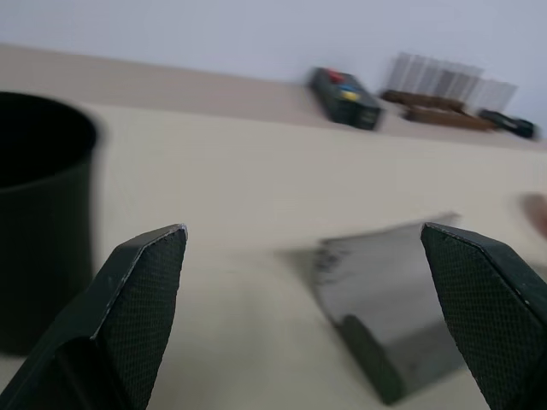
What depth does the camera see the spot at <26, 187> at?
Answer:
11.8 centimeters
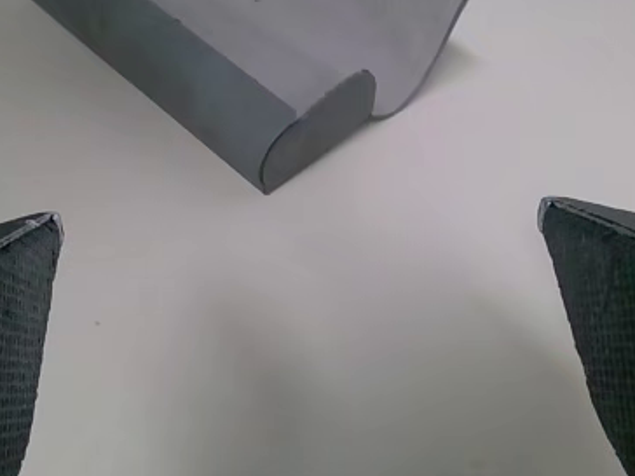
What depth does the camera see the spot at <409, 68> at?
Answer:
29.6 centimeters
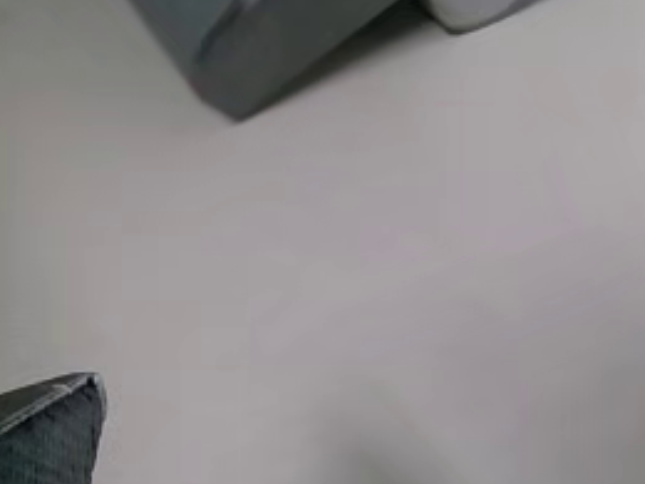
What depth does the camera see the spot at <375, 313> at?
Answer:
20.2 centimeters
